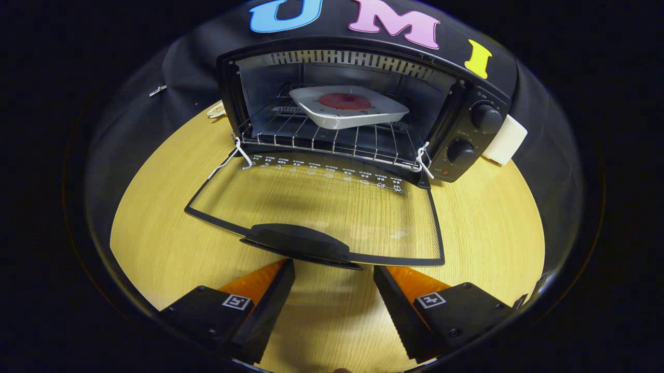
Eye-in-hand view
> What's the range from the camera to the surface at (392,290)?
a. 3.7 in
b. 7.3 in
a. 3.7 in
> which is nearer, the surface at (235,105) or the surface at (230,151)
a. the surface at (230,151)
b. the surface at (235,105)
b. the surface at (235,105)
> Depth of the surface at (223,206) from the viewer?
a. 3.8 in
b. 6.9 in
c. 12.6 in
b. 6.9 in
